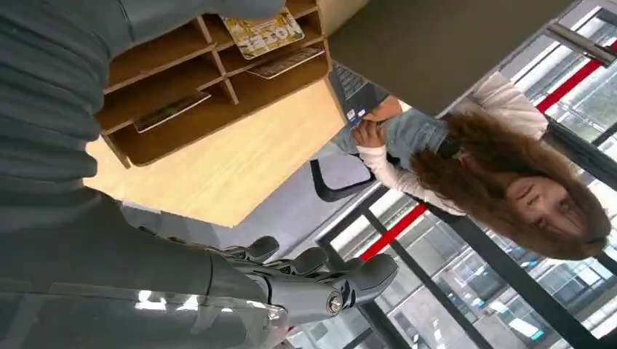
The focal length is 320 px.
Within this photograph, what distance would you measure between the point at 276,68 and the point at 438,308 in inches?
140.40

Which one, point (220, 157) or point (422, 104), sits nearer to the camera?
point (422, 104)

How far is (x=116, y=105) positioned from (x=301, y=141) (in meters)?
0.413

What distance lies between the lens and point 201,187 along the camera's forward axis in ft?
1.765

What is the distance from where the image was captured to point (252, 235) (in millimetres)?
2785

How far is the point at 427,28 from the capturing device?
34.7 cm

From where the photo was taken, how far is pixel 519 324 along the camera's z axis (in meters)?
2.945

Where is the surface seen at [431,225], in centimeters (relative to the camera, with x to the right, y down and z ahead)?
(134.8, 53.8, 345.0)

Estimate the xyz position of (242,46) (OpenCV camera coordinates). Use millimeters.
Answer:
(-52, -102, 245)

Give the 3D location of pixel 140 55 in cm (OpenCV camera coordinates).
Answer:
(-12.6, -9.1, 23.3)

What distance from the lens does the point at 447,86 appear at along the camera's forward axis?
0.285m

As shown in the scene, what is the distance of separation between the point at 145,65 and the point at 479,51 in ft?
0.936

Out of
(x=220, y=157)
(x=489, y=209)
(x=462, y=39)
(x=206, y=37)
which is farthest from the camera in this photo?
(x=489, y=209)

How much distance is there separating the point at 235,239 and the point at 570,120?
3.494 meters

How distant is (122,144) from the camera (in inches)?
9.92

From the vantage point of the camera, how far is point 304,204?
9.747ft

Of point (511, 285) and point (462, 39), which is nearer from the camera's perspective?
point (462, 39)

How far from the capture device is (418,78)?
310 millimetres

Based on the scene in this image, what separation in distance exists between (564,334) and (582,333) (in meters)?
0.129

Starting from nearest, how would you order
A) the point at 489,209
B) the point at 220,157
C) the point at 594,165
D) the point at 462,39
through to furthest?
the point at 462,39 → the point at 220,157 → the point at 489,209 → the point at 594,165

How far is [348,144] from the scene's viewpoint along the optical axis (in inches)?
41.33

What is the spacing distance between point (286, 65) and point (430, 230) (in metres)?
3.530

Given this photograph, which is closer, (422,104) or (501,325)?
(422,104)
